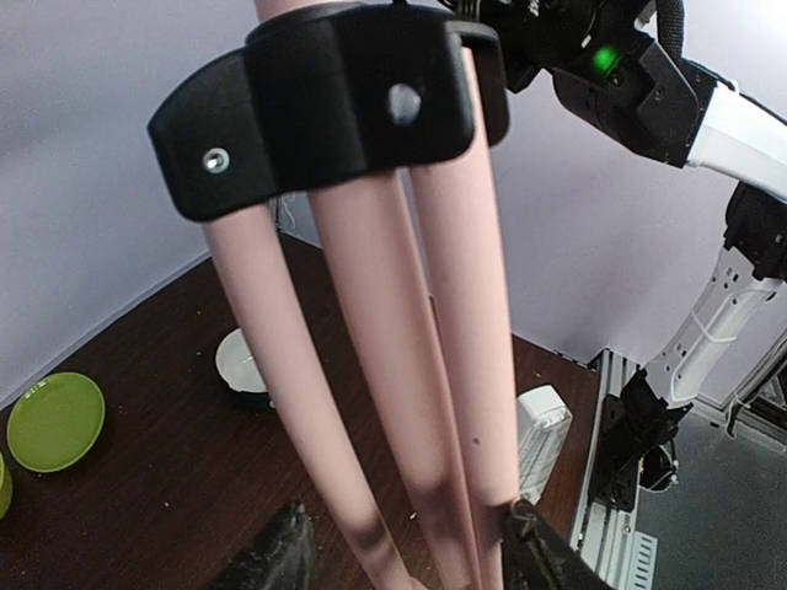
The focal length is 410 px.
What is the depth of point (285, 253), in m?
0.75
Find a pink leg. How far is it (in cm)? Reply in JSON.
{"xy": [455, 191], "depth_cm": 6.0}
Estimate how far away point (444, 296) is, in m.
0.07
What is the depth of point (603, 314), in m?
0.66
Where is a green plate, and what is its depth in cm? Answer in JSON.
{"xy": [55, 420], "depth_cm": 38.7}
